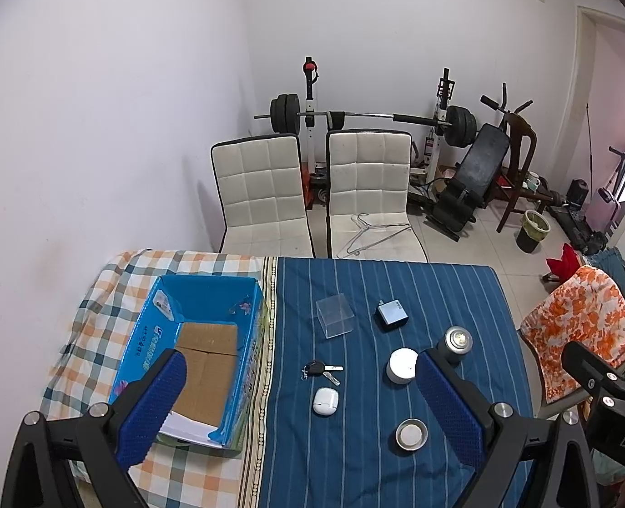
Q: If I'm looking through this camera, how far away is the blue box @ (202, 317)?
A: Looks like 59.3 cm.
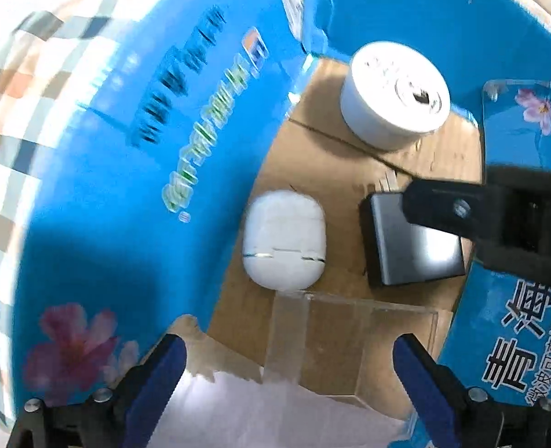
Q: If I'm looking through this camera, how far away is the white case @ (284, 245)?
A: Looks like 14.0 cm.
